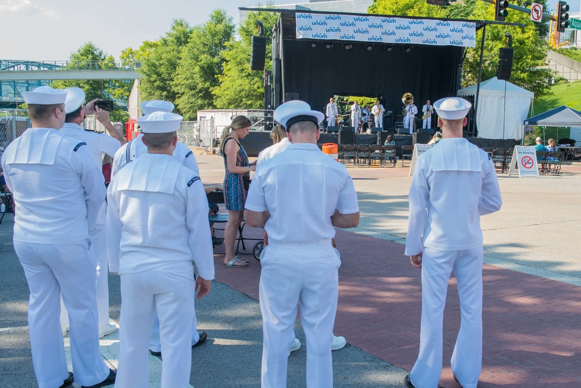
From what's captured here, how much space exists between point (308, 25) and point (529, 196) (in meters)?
11.9

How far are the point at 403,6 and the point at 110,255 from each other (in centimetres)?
3970

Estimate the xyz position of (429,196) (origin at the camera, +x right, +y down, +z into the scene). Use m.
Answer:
(0.95, 0.02, 3.79)

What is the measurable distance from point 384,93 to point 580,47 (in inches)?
2461

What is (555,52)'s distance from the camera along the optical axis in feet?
211

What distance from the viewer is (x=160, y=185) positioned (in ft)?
9.75

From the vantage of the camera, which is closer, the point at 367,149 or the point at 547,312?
the point at 547,312

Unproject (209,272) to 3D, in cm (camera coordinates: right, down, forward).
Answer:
(-46, 45, 317)

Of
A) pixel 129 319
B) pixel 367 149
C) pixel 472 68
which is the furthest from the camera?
pixel 472 68

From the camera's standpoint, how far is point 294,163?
123 inches

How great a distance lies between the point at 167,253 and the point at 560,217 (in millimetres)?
9913

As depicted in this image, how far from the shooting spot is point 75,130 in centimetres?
427

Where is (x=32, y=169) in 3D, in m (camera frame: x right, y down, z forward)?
(-1.65, -0.16, 3.54)

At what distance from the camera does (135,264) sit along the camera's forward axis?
2.98 metres

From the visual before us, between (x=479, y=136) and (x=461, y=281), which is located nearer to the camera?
(x=461, y=281)

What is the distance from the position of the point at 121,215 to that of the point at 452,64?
88.8ft

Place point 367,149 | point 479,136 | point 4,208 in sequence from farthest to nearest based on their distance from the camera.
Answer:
point 479,136, point 367,149, point 4,208

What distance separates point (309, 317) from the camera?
3.16 m

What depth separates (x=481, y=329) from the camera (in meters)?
3.73

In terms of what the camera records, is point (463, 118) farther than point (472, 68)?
No

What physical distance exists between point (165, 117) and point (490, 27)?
3841cm

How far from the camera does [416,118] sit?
91.7 feet

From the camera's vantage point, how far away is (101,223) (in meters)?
4.29
